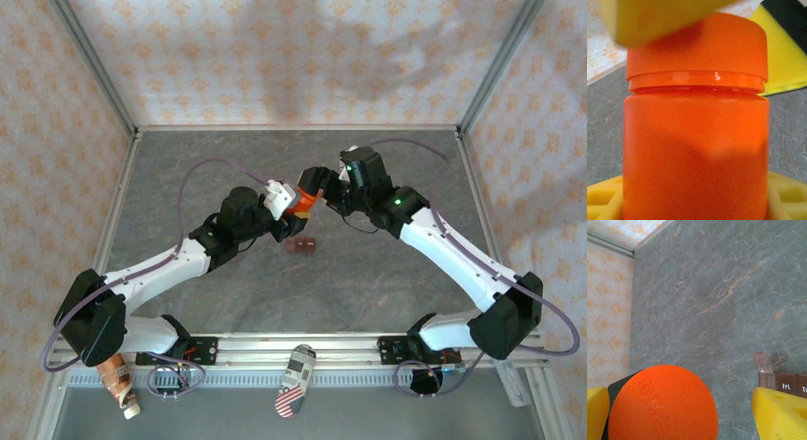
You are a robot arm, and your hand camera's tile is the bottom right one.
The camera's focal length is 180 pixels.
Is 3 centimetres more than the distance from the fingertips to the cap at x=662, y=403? Yes
